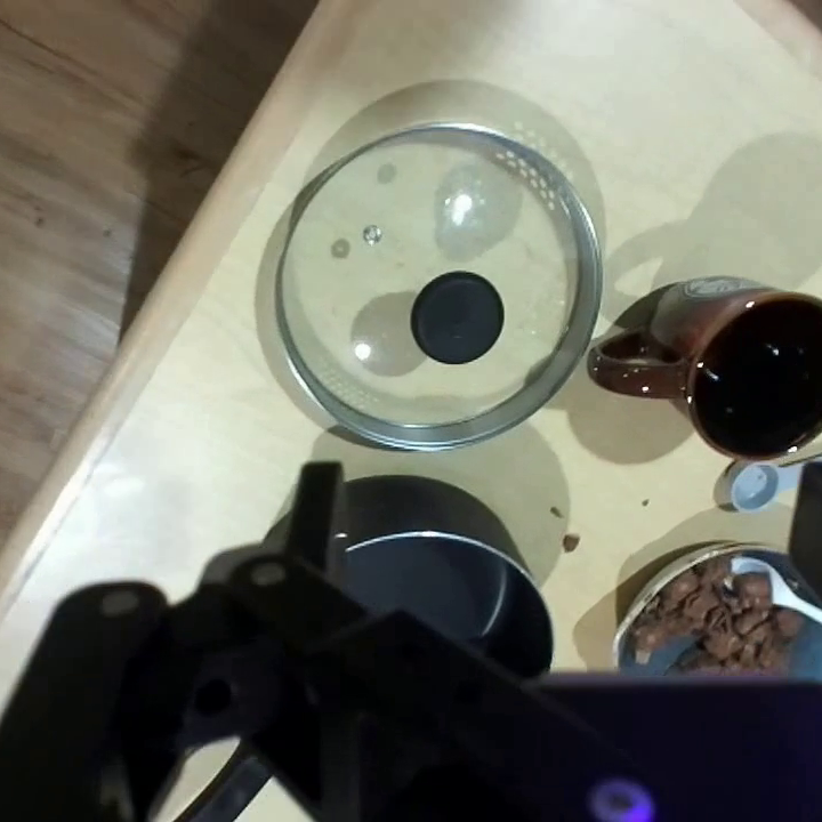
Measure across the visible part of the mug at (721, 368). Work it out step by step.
True size ≈ 8.7 cm
Edge pixels: (692, 422), (766, 286)
Size in the image = √((766 − 692)² + (422 − 286)²) = 155 px
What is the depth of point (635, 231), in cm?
56.4
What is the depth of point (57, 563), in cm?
58.9
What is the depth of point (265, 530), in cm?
60.7
